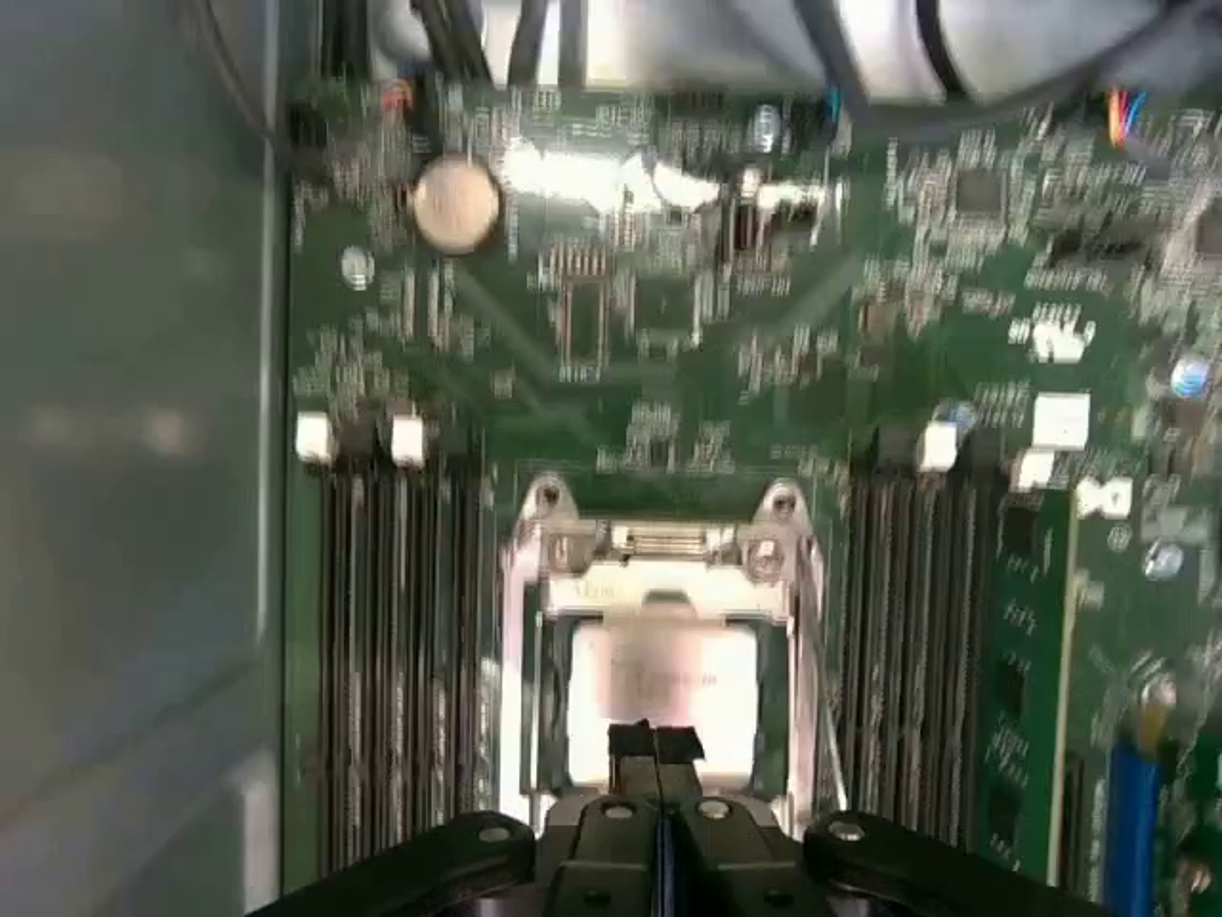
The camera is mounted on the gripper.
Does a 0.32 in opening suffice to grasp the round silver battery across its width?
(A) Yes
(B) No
(B)
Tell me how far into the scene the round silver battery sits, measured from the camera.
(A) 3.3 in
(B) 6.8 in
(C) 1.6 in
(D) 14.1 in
(B)
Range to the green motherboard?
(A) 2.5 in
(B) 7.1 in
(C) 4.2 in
(B)
